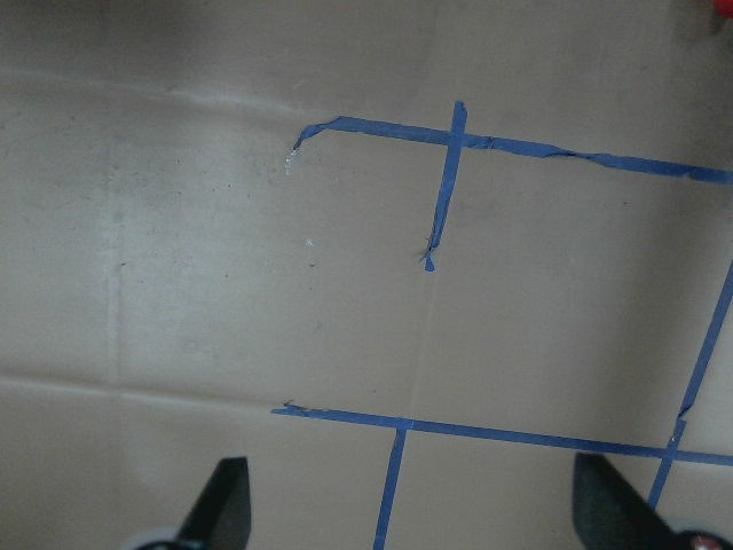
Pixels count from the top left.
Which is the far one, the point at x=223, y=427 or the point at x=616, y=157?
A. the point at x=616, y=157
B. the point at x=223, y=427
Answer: B
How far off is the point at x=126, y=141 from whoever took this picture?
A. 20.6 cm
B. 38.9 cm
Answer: B
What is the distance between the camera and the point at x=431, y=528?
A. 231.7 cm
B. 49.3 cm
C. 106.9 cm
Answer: B
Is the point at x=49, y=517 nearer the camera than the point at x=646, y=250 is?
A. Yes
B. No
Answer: B
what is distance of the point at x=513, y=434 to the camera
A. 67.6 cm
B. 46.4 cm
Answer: B
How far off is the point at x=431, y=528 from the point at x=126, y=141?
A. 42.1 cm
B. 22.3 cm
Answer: A
